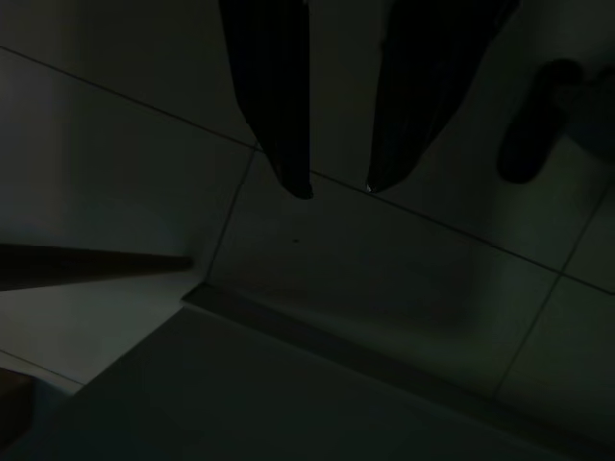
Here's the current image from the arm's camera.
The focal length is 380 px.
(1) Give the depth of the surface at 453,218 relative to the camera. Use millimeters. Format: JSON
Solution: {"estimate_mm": 685}
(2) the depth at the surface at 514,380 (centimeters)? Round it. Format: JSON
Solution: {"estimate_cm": 73}
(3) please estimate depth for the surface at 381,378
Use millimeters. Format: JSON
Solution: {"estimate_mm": 686}
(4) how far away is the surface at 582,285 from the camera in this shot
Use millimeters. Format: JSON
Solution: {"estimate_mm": 679}
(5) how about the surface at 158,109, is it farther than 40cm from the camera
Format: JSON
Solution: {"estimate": true}
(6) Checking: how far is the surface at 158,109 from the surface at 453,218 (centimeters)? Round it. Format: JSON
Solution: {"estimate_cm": 59}
